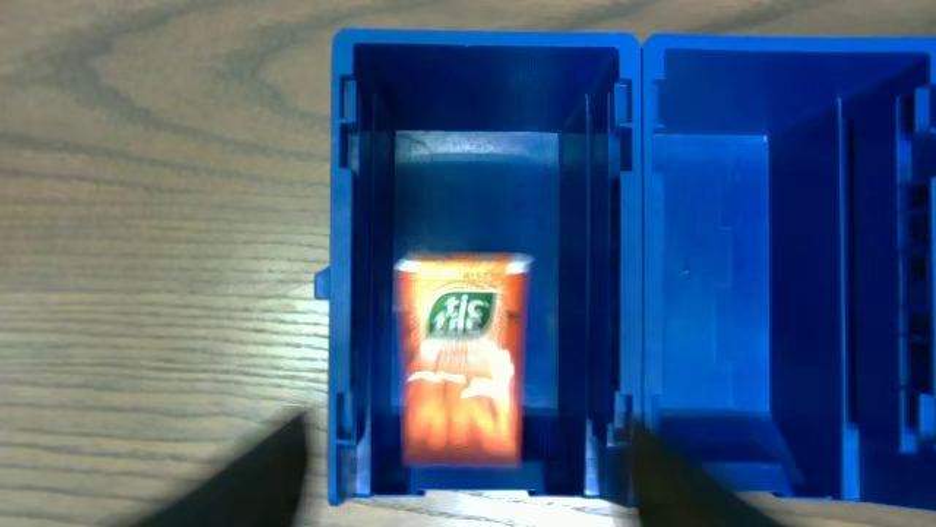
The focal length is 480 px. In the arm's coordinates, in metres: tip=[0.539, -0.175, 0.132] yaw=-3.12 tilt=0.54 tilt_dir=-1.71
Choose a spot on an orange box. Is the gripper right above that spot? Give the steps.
Orange box: at (462, 290)
Spot straight below the gripper: (451, 376)
Offset right in the image ≈ 0.004 m
Offset up in the image ≈ 0.032 m
Image right, in the arm's axes = (cos(yaw), sin(yaw)) = (cos(-3.12), sin(-3.12)) = (-1.000, -0.022)
Image up, in the arm's axes = (-sin(yaw), cos(yaw)) = (0.022, -1.000)
Move = offset right × image right + offset up × image up = 0.004 × (-1.000, -0.022) + 0.032 × (0.022, -1.000) = (-0.003, -0.032) m
New position = tip + move = (0.539, -0.175) + (-0.003, -0.032) = (0.536, -0.207) m
Length of the move = √((-0.003)² + (-0.032)²) = 0.032 m
Lined up (within 0.02 m)? 0.032 ≥ 0.02, so no
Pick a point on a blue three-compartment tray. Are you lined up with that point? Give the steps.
Blue three-compartment tray: at (699, 169)
Spot straight below the gripper: (451, 376)
Offset right in the image ≈ 0.118 m
Offset up in the image ≈ 0.092 m
Image right, in the arm's axes = (cos(yaw), sin(yaw)) = (cos(-3.12), sin(-3.12)) = (-1.000, -0.022)
Image up, in the arm's axes = (-sin(yaw), cos(yaw)) = (0.022, -1.000)
Move = offset right × image right + offset up × image up = 0.118 × (-1.000, -0.022) + 0.092 × (0.022, -1.000) = (-0.116, -0.095) m
New position = tip + move = (0.539, -0.175) + (-0.116, -0.095) = (0.423, -0.270) m
Length of the move = √((-0.116)² + (-0.095)²) = 0.150 m
Lined up (within 0.02 m)? 0.150 ≥ 0.02, so no
